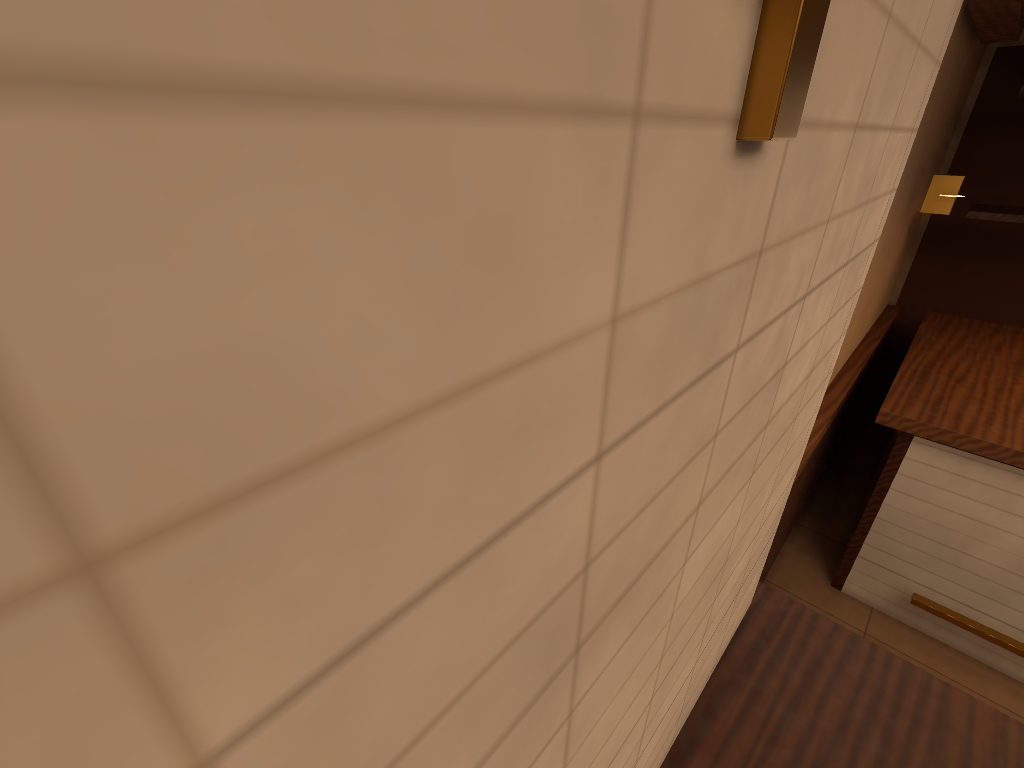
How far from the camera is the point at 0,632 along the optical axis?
0.322 feet

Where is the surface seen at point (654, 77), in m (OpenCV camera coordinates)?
(0.061, -0.130, 0.204)

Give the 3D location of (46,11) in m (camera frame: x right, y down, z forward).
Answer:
(-0.074, -0.059, 0.077)

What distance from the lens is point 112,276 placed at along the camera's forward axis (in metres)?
0.09

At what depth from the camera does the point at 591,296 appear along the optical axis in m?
0.22

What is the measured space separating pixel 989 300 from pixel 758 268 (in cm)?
439.4

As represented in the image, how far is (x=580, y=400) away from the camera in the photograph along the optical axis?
0.25 m

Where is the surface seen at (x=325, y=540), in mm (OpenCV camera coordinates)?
(-59, 50, 153)

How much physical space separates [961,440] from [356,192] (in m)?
2.69

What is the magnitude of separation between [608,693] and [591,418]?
1.231ft

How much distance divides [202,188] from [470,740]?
31.1 cm

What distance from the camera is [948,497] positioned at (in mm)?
2144

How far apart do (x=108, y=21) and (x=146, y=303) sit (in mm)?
49

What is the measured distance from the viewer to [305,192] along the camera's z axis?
115mm

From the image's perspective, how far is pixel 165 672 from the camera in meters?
0.13

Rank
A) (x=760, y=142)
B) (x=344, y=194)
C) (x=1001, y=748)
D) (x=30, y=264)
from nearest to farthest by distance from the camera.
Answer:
(x=30, y=264) < (x=344, y=194) < (x=760, y=142) < (x=1001, y=748)

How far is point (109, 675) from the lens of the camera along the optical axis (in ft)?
0.38

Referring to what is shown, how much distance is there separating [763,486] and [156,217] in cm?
90.8

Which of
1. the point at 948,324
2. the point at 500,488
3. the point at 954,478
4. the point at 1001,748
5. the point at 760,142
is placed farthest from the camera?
the point at 948,324

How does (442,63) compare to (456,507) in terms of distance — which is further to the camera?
(456,507)

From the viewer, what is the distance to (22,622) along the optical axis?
100 millimetres

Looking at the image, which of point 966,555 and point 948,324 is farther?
point 948,324

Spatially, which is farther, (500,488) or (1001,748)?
(1001,748)
